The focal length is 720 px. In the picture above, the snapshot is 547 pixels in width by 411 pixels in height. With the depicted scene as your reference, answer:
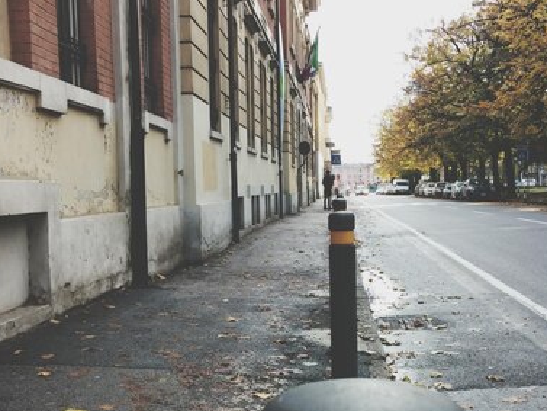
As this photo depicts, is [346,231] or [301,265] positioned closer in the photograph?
[346,231]

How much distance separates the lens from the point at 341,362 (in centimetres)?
407

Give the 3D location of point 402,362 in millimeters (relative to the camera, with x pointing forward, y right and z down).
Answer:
(5263, 948, 1149)

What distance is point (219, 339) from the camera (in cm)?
586

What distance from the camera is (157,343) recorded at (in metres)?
5.68

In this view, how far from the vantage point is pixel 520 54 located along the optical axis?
3100cm

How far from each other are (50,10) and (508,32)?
26.9 metres

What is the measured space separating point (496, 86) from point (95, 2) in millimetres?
36813

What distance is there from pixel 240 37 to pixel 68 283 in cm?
1156

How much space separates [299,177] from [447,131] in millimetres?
16439

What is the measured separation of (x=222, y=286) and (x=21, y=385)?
433 cm

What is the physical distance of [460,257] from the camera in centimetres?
1205

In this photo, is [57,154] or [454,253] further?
[454,253]

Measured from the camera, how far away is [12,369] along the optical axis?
4.80 meters

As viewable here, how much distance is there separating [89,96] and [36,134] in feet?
4.17

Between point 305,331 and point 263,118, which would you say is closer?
point 305,331

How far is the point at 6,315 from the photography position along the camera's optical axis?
574 cm

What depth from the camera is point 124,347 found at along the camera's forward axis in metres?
5.50

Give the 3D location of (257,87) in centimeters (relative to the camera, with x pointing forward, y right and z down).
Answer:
(2073, -45, -335)

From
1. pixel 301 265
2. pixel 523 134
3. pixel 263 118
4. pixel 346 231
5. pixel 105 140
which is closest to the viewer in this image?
pixel 346 231

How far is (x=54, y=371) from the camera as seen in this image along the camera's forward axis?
4.80 meters

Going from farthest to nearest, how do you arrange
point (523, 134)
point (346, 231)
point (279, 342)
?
point (523, 134)
point (279, 342)
point (346, 231)

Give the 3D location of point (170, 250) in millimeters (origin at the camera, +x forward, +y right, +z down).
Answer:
(10142, -1430, 628)
